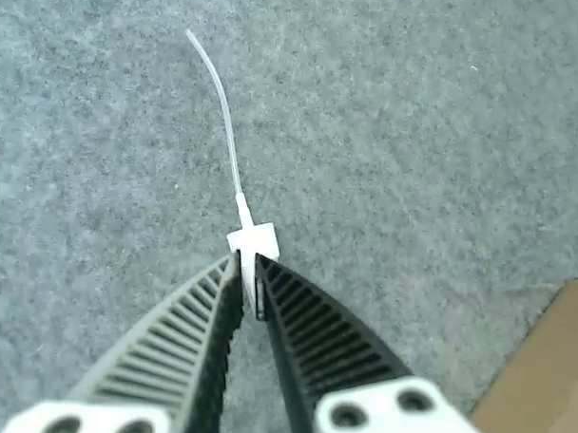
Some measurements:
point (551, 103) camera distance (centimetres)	32
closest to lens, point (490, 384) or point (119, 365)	point (119, 365)
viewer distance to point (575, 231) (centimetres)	30
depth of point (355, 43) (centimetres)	28
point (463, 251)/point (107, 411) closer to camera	point (107, 411)
